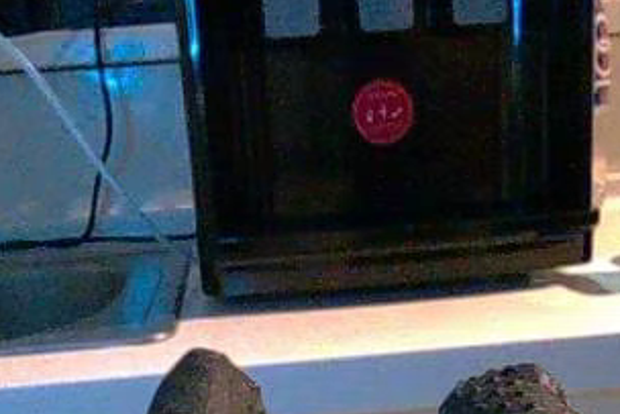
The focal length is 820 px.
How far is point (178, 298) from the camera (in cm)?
59.9
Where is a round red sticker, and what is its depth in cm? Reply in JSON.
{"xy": [384, 105], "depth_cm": 57.3}
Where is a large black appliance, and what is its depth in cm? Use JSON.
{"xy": [384, 23], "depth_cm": 55.2}
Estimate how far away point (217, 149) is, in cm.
55.1
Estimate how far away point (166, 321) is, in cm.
52.3
